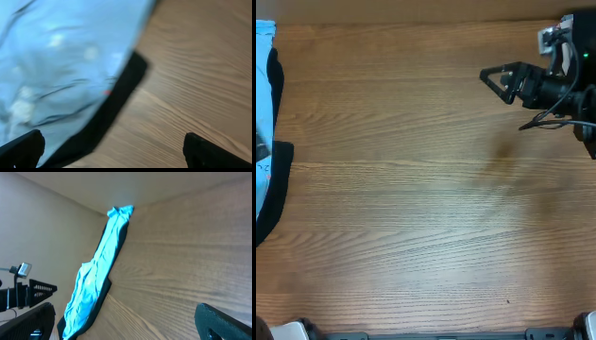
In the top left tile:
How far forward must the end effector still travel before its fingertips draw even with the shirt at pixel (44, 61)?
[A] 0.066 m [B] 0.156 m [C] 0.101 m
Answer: [B]
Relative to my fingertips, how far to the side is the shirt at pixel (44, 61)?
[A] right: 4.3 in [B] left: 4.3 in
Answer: [B]
